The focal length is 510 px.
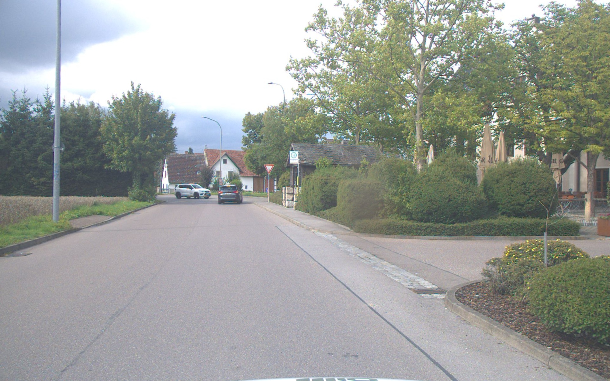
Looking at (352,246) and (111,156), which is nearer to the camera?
(352,246)

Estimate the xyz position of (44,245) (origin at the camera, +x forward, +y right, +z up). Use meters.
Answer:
(13.97, -7.22, -1.50)

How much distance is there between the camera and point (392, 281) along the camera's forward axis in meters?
8.43

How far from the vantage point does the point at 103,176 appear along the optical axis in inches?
1791

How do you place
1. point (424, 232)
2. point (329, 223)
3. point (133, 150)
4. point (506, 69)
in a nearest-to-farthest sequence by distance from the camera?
point (424, 232)
point (329, 223)
point (506, 69)
point (133, 150)

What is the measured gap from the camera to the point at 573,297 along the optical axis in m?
4.56

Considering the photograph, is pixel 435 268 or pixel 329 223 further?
pixel 329 223

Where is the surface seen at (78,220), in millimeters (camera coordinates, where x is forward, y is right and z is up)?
(21121, -9518, -1292)

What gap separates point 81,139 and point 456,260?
137 feet

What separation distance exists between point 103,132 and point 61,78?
2564cm

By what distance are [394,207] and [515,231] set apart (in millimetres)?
3638

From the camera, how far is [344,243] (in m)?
14.0

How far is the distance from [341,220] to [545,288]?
13741 mm

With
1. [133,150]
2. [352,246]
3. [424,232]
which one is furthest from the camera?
[133,150]

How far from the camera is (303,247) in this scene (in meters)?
13.1

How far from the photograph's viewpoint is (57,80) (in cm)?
1726

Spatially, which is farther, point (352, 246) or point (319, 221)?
point (319, 221)

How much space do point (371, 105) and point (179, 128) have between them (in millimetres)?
17192

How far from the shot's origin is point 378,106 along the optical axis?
119 feet

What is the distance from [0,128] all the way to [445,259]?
1747 inches

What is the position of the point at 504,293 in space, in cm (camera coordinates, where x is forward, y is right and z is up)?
(694, 262, -137)

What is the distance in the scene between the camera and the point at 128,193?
46.3 m

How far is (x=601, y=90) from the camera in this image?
64.3 ft
